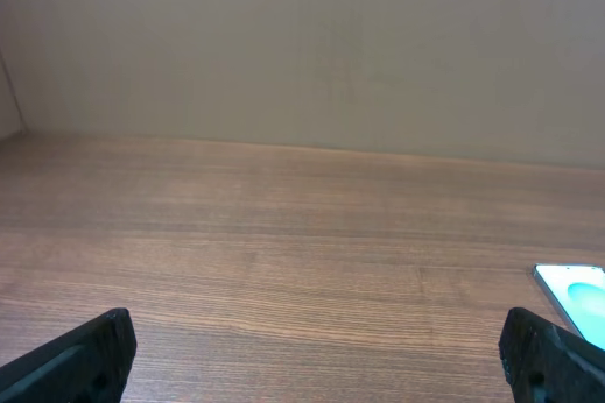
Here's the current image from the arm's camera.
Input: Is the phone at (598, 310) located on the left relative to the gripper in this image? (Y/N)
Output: N
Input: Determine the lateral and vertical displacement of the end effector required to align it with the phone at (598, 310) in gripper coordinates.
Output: right by 0.244 metres, then down by 0.164 metres
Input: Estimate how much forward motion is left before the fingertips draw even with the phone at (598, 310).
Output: 0.180 metres
